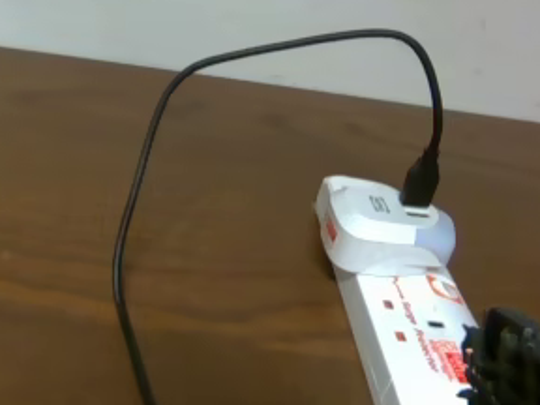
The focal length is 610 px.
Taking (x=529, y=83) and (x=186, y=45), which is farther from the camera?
(x=529, y=83)

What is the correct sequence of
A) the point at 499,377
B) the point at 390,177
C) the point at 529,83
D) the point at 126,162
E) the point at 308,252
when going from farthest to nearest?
the point at 529,83
the point at 390,177
the point at 126,162
the point at 308,252
the point at 499,377

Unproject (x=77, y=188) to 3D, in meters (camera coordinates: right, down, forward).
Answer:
(-0.131, -0.009, 0.402)

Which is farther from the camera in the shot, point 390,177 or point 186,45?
point 186,45

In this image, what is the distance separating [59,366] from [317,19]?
412mm

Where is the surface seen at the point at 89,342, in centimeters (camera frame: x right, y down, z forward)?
(-9.1, 7.1, 30.0)

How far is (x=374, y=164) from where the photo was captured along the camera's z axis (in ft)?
1.711

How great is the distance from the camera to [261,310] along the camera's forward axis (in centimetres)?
35.0

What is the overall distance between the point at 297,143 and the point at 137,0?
7.89 inches

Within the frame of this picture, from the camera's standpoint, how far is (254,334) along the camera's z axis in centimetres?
33.3

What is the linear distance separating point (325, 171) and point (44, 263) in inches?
9.41

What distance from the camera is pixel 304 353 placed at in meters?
0.332

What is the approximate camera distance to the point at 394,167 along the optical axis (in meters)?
0.523

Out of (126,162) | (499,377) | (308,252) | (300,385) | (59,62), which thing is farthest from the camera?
(59,62)

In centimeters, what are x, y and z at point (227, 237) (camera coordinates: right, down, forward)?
(-2.8, 2.2, 39.6)

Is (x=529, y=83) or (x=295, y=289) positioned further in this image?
(x=529, y=83)

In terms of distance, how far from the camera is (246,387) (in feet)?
0.997

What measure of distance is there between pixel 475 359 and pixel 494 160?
0.509m

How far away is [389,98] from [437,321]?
360 millimetres

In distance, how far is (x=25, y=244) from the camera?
13.57 inches

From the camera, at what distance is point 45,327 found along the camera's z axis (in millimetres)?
300

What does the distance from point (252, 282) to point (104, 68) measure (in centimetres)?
30.4

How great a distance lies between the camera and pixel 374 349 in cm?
32.2
